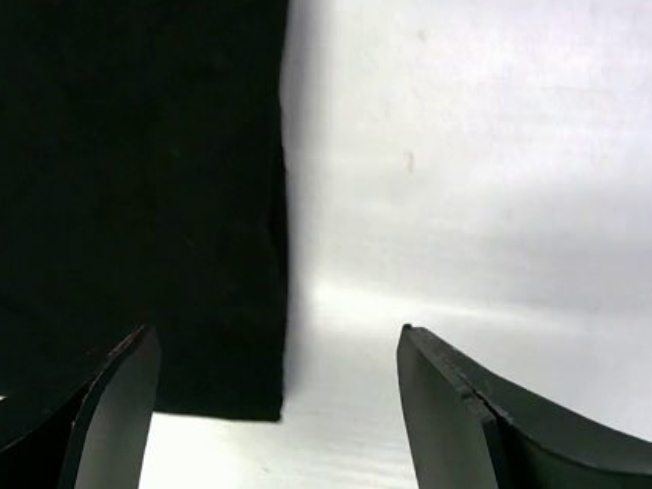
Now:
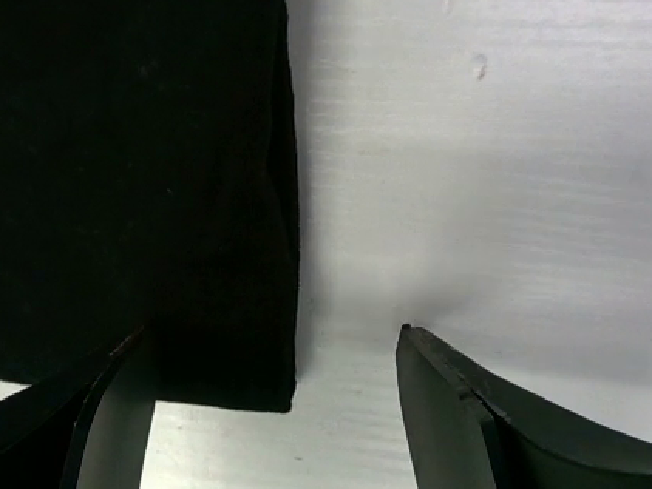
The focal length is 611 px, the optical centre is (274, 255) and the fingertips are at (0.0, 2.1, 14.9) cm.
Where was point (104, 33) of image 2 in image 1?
[145, 124]
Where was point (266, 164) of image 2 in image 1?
[266, 225]
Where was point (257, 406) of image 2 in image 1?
[251, 416]
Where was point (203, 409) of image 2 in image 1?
[203, 423]
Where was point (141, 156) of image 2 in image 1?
[168, 217]
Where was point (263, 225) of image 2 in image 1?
[262, 272]
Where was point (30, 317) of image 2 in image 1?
[68, 345]
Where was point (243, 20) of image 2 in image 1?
[252, 119]
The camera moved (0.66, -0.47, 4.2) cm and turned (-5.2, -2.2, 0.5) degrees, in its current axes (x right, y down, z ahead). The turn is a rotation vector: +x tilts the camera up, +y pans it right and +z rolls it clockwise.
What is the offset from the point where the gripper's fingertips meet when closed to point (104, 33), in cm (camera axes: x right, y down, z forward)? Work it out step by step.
Match in image 1: (145, 124)
Lens distortion: small
With the camera's turn undone = (145, 124) rotated by (5.2, 2.2, -0.5) degrees = (165, 67)
Disparity in x = 165 - 104 = 61 px
Pixels from centre = 165 - 274 = -109 px
Depth = (focal length * move right - pixels from centre * move ahead) / disparity = (611 * 0.66 - (-109) * 4.2) / 61 = (403.26 - (-457.8)) / 61 = 861.06 / 61 = 14.1 cm
Right of the camera = (x - centre x) * depth / focal length = (104 - 274) * 14.1 / 611 = -3.9 cm
Down from the camera = (y - centre y) * depth / focal length = (33 - 255) * 14.1 / 611 = -5.1 cm
Offset = (right, down, depth) - fingertips = (-3.9, -5.1, 14.1) - (0.0, 2.1, 14.9) = (-3.9, -7.2, -0.8) cm
Would the fingertips close on that exact spot? no
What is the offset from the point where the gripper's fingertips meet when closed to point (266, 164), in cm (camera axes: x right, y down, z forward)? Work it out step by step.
Match in image 1: (266, 225)
Lens distortion: small
With the camera's turn undone = (266, 225) rotated by (5.2, 2.2, -0.5) degrees = (289, 169)
Disparity in x = 289 - 266 = 23 px
Pixels from centre = 289 - 274 = 15 px
Depth = (focal length * move right - pixels from centre * move ahead) / disparity = (611 * 0.66 - 15 * 4.2) / 23 = (403.26 - 63) / 23 = 340.26 / 23 = 14.8 cm
Right of the camera = (x - centre x) * depth / focal length = (266 - 274) * 14.8 / 611 = -0.2 cm
Down from the camera = (y - centre y) * depth / focal length = (164 - 255) * 14.8 / 611 = -2.2 cm
Offset = (right, down, depth) - fingertips = (-0.2, -2.2, 14.8) - (0.0, 2.1, 14.9) = (-0.2, -4.3, -0.1) cm
Would the fingertips close on that exact spot? no
